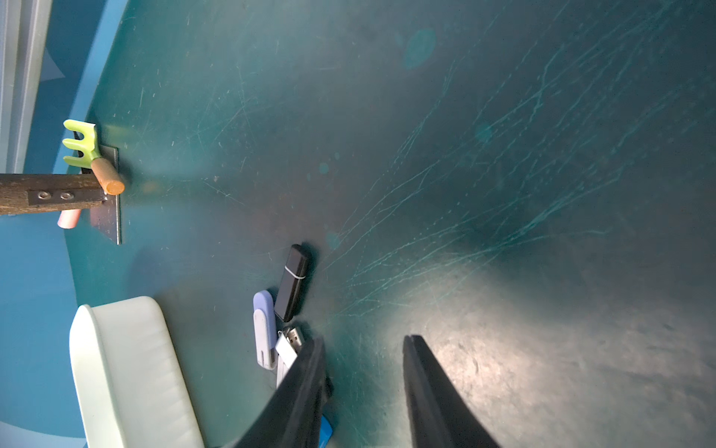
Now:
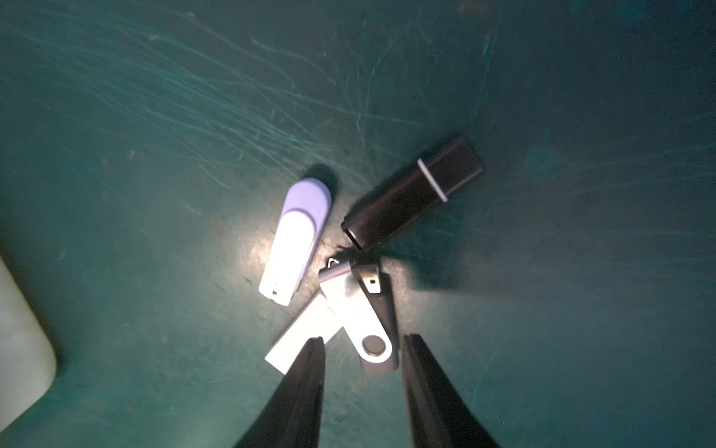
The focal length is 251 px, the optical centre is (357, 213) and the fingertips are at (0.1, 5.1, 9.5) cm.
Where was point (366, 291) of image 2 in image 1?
[292, 345]
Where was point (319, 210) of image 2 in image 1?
[264, 305]
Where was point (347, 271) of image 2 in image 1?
[283, 337]
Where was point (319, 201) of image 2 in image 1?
[263, 300]
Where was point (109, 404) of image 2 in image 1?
out of view
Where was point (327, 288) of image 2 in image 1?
[279, 350]
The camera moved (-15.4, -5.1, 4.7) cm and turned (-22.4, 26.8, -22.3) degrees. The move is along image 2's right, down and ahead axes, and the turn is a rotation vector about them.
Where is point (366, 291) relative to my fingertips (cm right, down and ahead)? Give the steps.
Match in image 1: (292, 345)
Lens distortion: small
Without the rotation = (292, 345) rotated by (22.4, -26.8, 22.3) degrees = (116, 193)
Shift in x = 116 − 366 = -250 px
Pixels from centre = 116 − 357 = -241 px
Depth = (focal length × move right − pixels from centre × move ahead) ÷ shift = (251 × (-15.4) − (-241) × 4.7) ÷ (-250) = (-3865.4 − (-1132.7)) ÷ (-250) = -2732.7 ÷ (-250) = 10.9 cm
Right of the camera ≈ 0.4 cm
Down from the camera ≈ 3.2 cm
From the fingertips = (right, down, depth) − fingertips = (0.4, 3.2, 10.9) − (0.1, 5.1, 9.5) = (0.3, -1.9, 1.4) cm
If I closed now, would that point be between the fingertips? no
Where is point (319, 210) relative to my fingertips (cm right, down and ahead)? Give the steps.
Match in image 1: (264, 305)
Lens distortion: small
Without the rotation = (264, 305) rotated by (22.4, -26.8, 22.3) degrees = (76, 134)
Shift in x = 76 − 319 = -243 px
Pixels from centre = 76 − 357 = -281 px
Depth = (focal length × move right − pixels from centre × move ahead) ÷ shift = (251 × (-15.4) − (-281) × 4.7) ÷ (-243) = (-3865.4 − (-1320.7)) ÷ (-243) = -2544.7 ÷ (-243) = 10.5 cm
Right of the camera = (x − centre x) × depth ÷ focal length = (319 − 357) × 10.5 ÷ 251 = -1.6 cm
Down from the camera = (y − centre y) × depth ÷ focal length = (210 − 213) × 10.5 ÷ 251 = -0.1 cm
From the fingertips = (right, down, depth) − fingertips = (-1.6, -0.1, 10.5) − (0.1, 5.1, 9.5) = (-1.7, -5.2, 1.0) cm
If I closed now, would that point be between the fingertips? no
